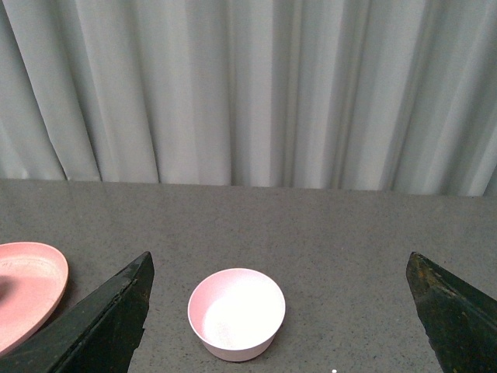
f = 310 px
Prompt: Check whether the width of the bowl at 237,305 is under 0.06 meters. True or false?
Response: false

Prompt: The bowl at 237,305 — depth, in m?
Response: Roughly 0.436 meters from the viewpoint.

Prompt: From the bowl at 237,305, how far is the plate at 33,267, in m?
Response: My estimate is 0.337 meters.

